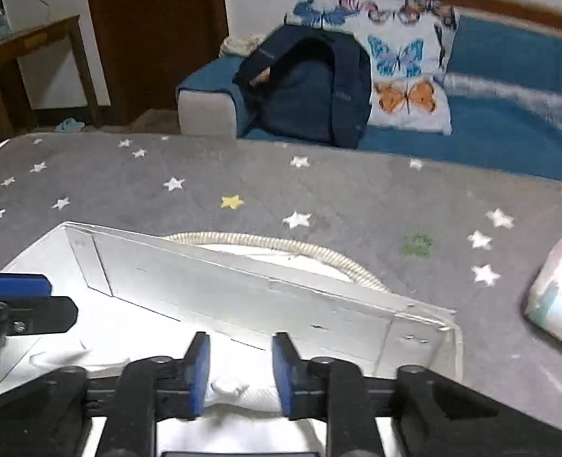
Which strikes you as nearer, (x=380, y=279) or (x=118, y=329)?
(x=118, y=329)

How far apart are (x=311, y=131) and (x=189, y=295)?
1.042 meters

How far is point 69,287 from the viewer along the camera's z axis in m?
0.299

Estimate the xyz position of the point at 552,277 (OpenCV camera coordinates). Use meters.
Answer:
(0.202, 0.034, 0.251)

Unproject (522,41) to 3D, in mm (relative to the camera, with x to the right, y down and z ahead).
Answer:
(1048, -793, 1381)

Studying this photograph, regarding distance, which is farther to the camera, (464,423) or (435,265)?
(435,265)

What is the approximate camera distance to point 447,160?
117.5 cm

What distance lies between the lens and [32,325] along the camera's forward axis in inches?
5.98

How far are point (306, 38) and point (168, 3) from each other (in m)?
1.421

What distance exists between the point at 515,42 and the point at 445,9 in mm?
366

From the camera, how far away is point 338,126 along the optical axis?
1.196 m

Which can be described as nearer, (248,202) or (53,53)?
(248,202)

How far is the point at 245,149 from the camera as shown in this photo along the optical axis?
20.46 inches

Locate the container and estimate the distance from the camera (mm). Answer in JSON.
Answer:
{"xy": [251, 286], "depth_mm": 240}

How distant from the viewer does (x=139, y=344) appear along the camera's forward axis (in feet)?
0.896

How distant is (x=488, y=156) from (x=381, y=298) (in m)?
1.183

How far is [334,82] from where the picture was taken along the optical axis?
1.171 m

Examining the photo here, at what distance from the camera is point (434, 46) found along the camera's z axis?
1.356m
